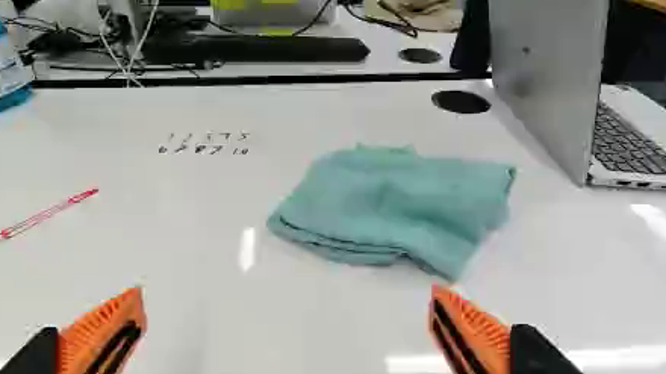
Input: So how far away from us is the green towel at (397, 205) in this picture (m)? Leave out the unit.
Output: 0.323
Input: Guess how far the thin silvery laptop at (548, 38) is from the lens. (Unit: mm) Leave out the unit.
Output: 387
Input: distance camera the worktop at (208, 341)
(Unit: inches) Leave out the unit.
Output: 10.0
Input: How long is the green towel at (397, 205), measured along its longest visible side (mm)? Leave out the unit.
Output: 203
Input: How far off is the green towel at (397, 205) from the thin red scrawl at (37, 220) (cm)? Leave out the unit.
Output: 34.4
